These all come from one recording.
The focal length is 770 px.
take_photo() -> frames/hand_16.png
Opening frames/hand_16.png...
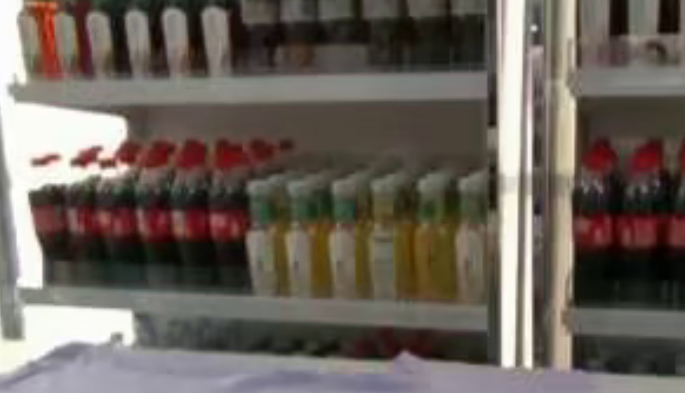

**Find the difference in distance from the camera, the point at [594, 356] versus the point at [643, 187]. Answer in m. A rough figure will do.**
about 0.2m

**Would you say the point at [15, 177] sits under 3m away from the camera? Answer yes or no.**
yes

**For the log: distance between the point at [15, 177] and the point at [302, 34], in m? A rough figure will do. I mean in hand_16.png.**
about 1.3m

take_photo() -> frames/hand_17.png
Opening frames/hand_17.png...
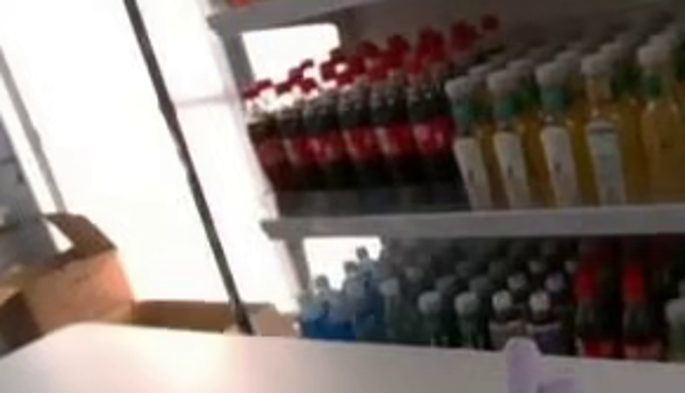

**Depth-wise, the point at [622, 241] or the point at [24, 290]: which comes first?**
the point at [622, 241]

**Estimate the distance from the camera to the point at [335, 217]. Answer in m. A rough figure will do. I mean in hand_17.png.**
about 1.3m

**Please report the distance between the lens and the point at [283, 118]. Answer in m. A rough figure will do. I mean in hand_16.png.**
about 1.7m

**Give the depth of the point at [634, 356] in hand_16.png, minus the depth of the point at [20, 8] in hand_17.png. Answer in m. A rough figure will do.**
-1.6m

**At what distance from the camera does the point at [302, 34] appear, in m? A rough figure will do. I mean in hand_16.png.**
about 1.3m

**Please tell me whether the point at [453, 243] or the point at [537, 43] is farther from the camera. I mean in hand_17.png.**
the point at [453, 243]

